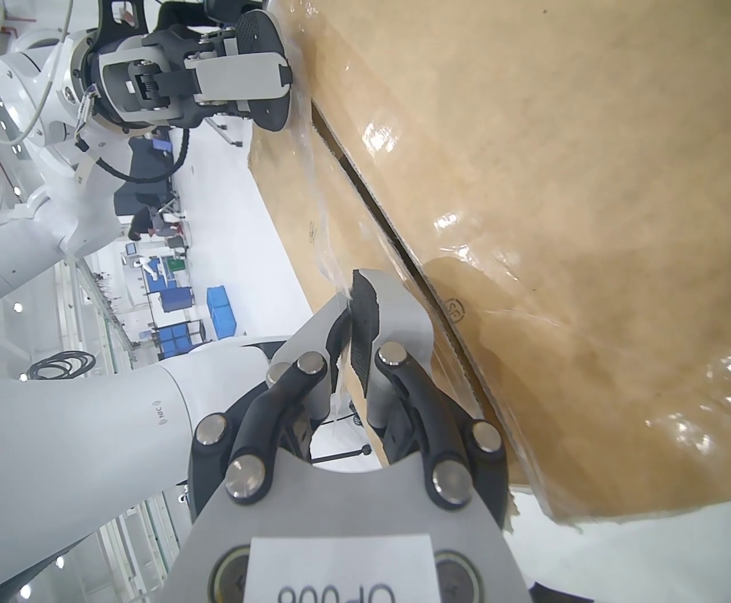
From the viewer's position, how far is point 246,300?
8.781 feet

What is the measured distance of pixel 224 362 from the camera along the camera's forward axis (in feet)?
1.718

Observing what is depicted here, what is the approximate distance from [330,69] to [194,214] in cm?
422.2

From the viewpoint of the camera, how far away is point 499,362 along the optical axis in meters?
0.092

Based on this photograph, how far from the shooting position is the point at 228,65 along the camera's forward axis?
0.418 ft

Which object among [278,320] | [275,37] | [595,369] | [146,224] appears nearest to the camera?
[595,369]

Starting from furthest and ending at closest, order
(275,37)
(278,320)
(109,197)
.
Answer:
(278,320)
(109,197)
(275,37)

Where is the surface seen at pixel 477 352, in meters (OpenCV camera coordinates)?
(0.045, 0.023, 0.099)

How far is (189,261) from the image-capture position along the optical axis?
430.9 centimetres

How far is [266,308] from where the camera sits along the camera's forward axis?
93.98 inches

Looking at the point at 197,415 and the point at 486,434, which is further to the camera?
the point at 197,415

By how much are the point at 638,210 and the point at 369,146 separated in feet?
0.337

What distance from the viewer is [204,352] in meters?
0.536

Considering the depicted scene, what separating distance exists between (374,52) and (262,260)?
2.322m

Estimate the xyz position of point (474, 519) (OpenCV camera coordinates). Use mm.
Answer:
(24, 47, 52)

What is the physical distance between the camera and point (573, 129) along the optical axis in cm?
6.5

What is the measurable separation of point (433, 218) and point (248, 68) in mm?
118

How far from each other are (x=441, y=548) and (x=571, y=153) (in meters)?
0.094

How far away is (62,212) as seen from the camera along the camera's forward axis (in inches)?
13.47

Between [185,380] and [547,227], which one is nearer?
[547,227]

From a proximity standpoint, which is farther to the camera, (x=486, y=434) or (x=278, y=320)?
(x=278, y=320)

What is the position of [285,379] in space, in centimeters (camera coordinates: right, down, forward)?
(-2.1, 2.7, 8.1)

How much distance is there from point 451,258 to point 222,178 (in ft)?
10.169
